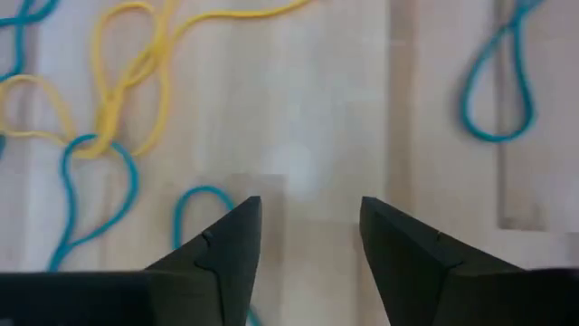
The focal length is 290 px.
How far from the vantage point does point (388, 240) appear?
0.275ft

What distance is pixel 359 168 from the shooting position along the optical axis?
126 millimetres

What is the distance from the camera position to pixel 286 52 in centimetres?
13.4

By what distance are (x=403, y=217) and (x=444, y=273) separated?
0.093 ft

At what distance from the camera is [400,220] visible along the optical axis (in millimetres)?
85

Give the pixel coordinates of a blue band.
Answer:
(194, 204)

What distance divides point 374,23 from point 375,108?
0.038 metres

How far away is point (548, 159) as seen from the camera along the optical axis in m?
0.116

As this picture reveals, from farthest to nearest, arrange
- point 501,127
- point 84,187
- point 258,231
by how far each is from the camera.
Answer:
point 84,187
point 501,127
point 258,231

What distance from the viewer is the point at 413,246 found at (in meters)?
0.072

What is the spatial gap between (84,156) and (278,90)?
101 mm

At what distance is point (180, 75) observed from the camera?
0.463 ft

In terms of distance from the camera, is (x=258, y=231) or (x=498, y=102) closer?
(x=258, y=231)

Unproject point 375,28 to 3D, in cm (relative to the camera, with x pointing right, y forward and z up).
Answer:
(3.9, 12.9, 5.8)

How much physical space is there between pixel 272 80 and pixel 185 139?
0.049 m

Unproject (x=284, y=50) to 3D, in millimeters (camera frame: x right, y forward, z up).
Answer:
(-2, 134, 51)

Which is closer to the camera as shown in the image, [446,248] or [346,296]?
[446,248]

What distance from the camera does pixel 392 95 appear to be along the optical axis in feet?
0.414
